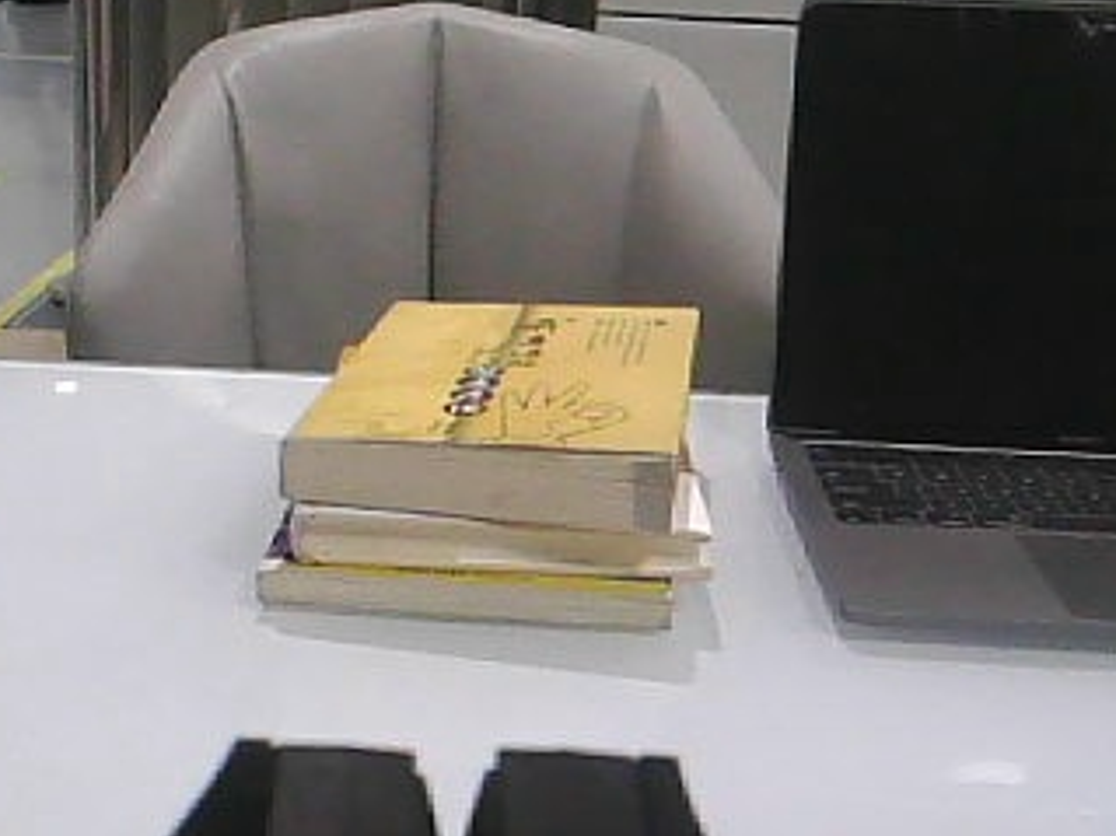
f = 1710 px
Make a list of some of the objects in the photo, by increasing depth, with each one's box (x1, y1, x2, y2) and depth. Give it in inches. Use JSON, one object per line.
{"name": "yellow book", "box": [280, 301, 700, 532], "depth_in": 25.9}
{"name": "beige chair", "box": [70, 3, 780, 392], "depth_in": 45.6}

